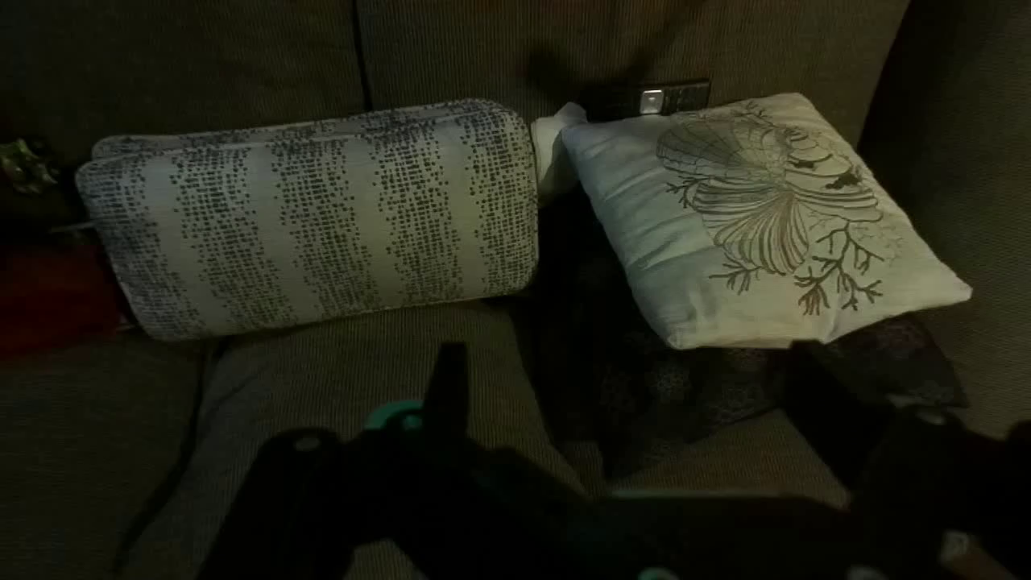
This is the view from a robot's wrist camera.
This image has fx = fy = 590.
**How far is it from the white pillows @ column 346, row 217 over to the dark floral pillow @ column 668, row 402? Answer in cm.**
47.9

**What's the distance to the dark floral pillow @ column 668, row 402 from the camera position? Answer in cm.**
76.6

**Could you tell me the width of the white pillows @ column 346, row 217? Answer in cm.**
27.9

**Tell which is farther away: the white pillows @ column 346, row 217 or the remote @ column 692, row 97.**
remote

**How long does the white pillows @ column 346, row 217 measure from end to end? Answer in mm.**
569

